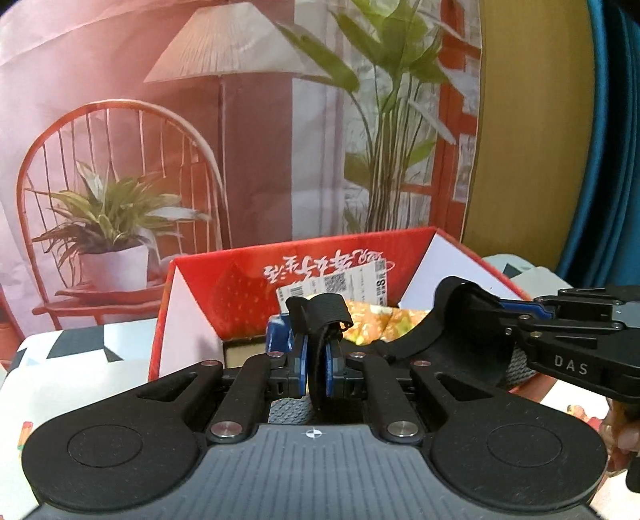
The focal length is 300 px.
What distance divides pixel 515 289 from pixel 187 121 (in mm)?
473

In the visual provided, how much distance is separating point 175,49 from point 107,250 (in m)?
0.352

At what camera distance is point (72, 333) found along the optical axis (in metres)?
0.351

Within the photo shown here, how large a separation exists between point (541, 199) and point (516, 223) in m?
0.088

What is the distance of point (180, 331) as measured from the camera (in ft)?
0.742

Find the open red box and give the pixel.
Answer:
[256,272]

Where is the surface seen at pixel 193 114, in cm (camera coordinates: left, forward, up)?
(18.2, 37.6, 23.3)

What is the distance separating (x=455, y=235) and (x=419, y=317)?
0.455m

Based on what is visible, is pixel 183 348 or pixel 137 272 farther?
pixel 137 272

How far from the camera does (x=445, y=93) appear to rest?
1.508ft

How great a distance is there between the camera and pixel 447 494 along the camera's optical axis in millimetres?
38

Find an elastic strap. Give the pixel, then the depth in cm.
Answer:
(452, 320), 18.4 cm

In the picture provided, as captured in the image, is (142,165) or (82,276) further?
(82,276)

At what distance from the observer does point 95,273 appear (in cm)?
44.4

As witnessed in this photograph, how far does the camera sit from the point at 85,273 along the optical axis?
0.435 meters

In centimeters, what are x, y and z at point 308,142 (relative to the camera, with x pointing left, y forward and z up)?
(0.9, 45.5, 20.8)

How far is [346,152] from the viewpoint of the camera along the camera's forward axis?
0.482 meters

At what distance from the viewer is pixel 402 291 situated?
0.374 metres

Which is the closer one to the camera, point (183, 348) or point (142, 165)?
point (183, 348)
